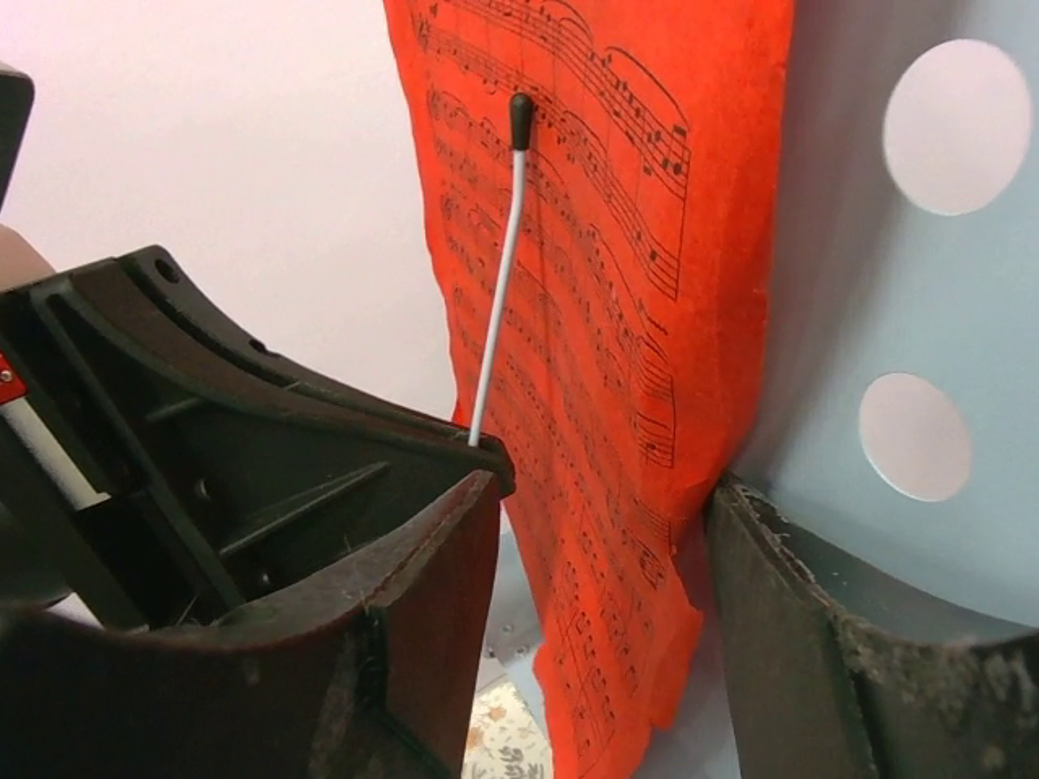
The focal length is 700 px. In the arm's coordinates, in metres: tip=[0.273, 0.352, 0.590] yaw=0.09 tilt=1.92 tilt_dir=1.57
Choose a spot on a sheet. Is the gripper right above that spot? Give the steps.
Sheet: pixel (651, 77)
Where the gripper would land: (635, 590)
Error right in the picture: about 0.029 m
Error up in the picture: about -0.002 m
Picture right, in the arm's axes = (cos(yaw), sin(yaw)) = (cos(0.09), sin(0.09)) = (0.996, 0.090)
Picture up, in the arm's axes = (-sin(yaw), cos(yaw)) = (-0.090, 0.996)
Move = error right * picture right + error up * picture up = 0.029 * (0.996, 0.090) + (-0.002) * (-0.090, 0.996) = (0.029, 0.001) m
Target = tip + move = (0.273, 0.352) + (0.029, 0.001) = (0.302, 0.353) m
Distance to move = sqrt(0.029^2 + 0.001^2) = 0.029 m
Lined up (within 0.02 m)? 0.029 >= 0.02, so no
